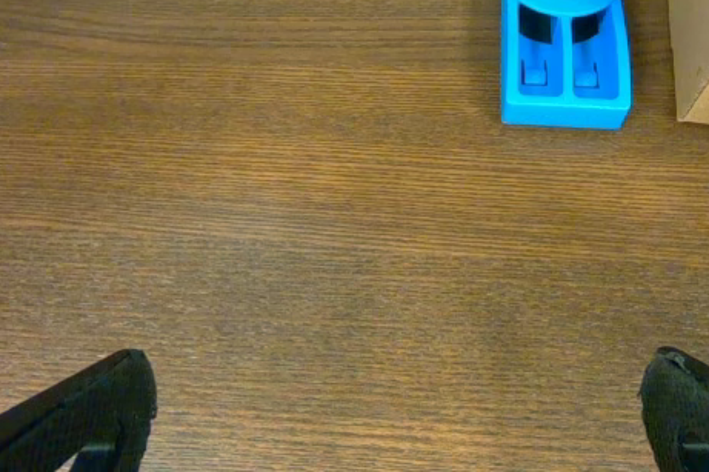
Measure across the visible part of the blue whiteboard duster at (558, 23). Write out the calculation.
Actual size: about 5.5 cm
Edges: (502, 23), (625, 23)
Apparent size = 625 - 502 = 123 px
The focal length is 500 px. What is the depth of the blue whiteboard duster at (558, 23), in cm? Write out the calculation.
Depth = focal length * actual size / apparent size = 500 * 5.5 / 123 = 22.4 cm
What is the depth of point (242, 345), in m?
0.188
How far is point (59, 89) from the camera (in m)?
0.254
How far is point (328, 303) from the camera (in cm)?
19.4
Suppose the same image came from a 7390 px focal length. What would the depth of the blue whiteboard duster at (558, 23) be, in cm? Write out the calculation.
Depth = focal length * actual size / apparent size = 7390 * 5.5 / 123 = 330.4 cm
